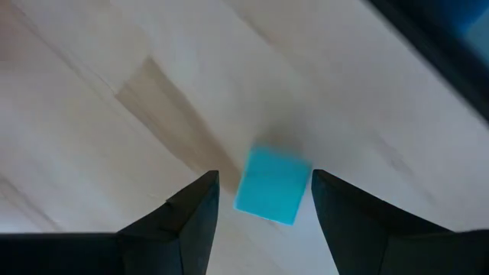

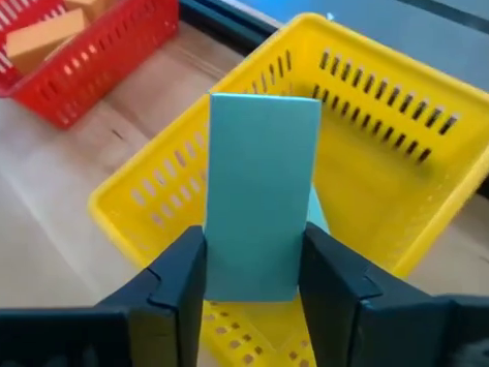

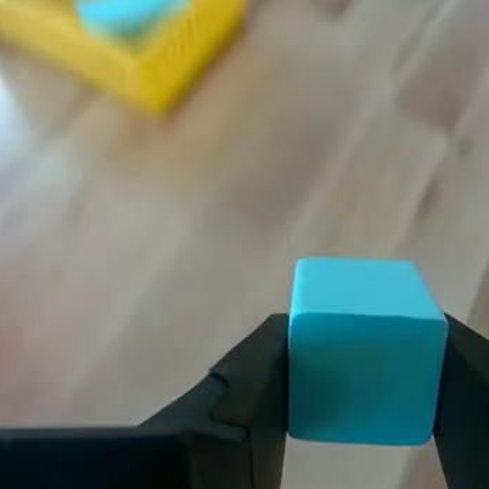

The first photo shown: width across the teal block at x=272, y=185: 3.1 cm.
